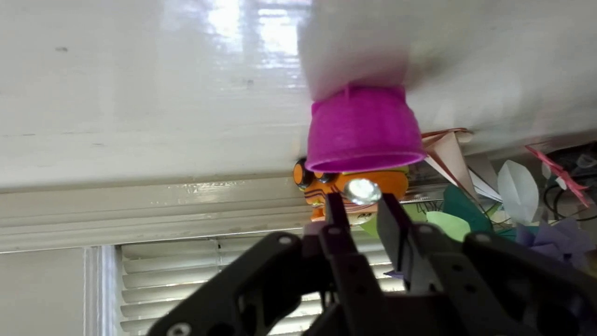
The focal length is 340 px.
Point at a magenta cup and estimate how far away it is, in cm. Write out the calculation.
Location: (364, 129)
Edge pixels: (309, 130), (419, 128)
Span in pixels = sqrt((419 - 309)^2 + (130 - 128)^2) = 110 px
True span ≈ 5.2 cm
Distance from the camera = focal length * true span / span in pixels = 340 * 5.2 / 110 = 16.1 cm
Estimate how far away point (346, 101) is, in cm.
15.6
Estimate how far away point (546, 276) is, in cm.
10.0
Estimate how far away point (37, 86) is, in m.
0.132
